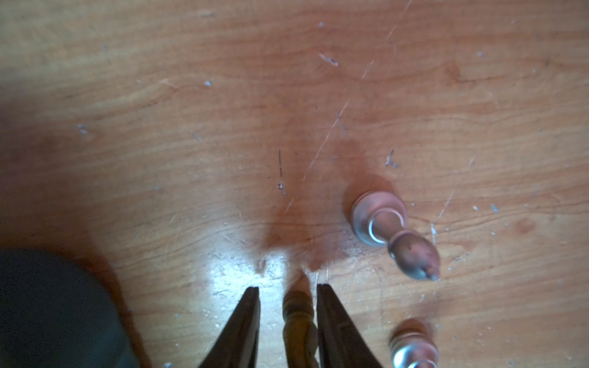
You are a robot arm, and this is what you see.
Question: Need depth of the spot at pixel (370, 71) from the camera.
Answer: Roughly 3.4 inches

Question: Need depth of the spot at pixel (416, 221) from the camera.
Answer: Roughly 4.1 inches

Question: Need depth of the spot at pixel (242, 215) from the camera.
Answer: Roughly 4.0 inches

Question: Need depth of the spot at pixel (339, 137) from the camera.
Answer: Roughly 3.7 inches

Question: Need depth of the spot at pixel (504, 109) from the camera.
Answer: Roughly 3.6 inches

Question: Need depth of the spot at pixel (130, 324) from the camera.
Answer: Roughly 4.5 inches

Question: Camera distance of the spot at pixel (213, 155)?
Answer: Roughly 3.7 inches

